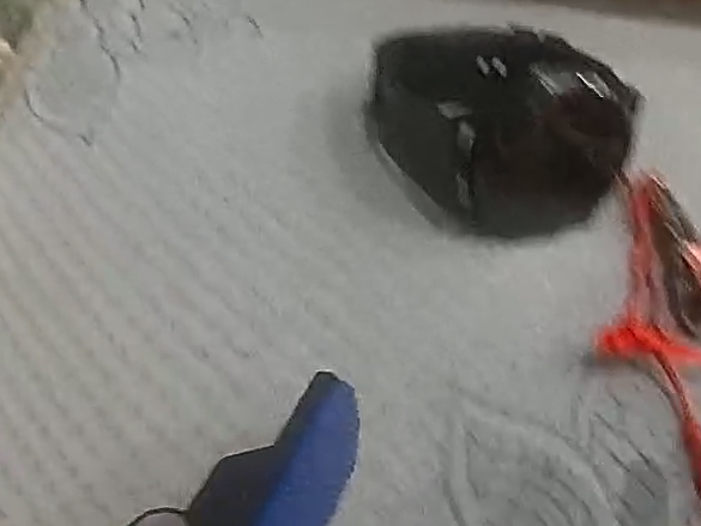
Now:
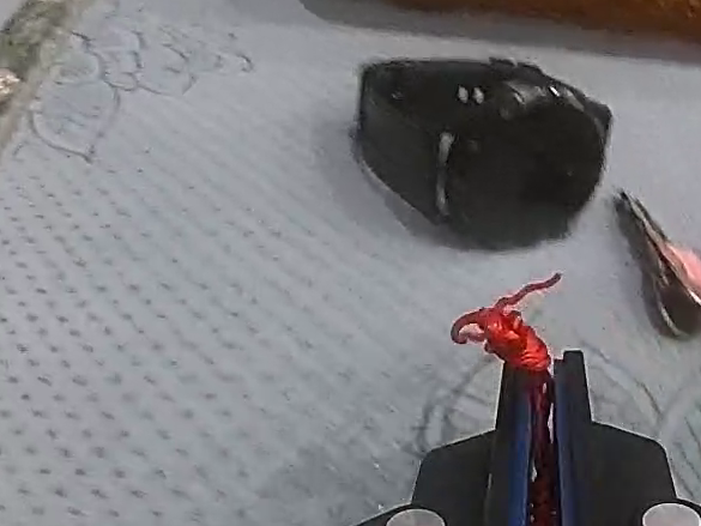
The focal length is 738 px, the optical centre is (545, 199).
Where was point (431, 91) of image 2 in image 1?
[452, 69]
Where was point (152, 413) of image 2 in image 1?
[165, 430]
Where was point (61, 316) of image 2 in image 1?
[65, 322]
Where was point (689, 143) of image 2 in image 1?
out of view
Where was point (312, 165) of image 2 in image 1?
[324, 147]
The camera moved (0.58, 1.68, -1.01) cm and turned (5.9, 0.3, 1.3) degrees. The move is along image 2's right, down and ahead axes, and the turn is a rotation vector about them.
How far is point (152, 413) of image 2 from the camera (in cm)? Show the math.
Same point in image 1: (165, 430)
Lens distortion: too large to triangulate
Depth by eye ≈ 13.5 cm
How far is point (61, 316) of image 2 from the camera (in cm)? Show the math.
Same point in image 1: (65, 322)
Lens distortion: too large to triangulate
Depth by eye ≈ 14.7 cm
